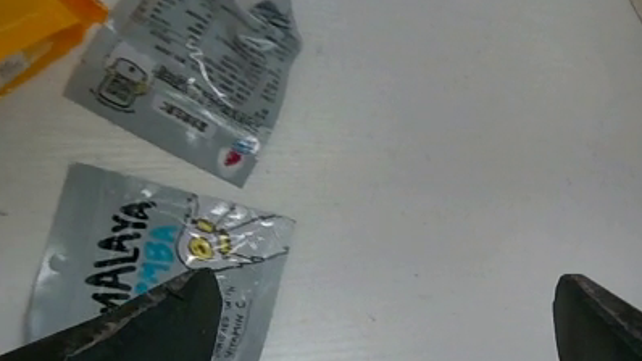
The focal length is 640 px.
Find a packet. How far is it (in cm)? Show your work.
Location: (186, 68)
Edges: (117, 4), (284, 93)
Size in the image = sqrt((284 - 117)**2 + (93 - 4)**2) = 189 px
Actual size ~ 8.5 cm
Depth = focal length * actual size / size in the image = 640 * 8.5 / 189 = 28.8 cm
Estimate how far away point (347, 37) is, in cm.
35.1
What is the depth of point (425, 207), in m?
0.377
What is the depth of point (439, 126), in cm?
38.2
